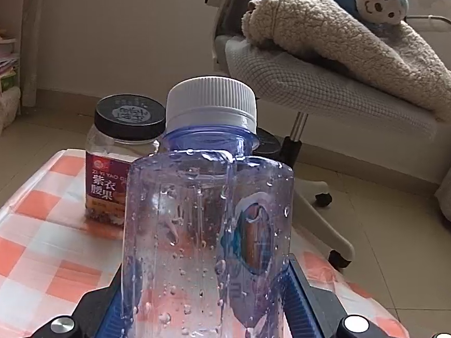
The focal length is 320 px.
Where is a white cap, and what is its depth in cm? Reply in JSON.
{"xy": [209, 99], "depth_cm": 11.1}
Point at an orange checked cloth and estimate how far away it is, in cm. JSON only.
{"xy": [27, 270], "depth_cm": 34.2}
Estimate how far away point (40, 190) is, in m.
0.47
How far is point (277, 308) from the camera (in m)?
0.10
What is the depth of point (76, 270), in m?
0.36
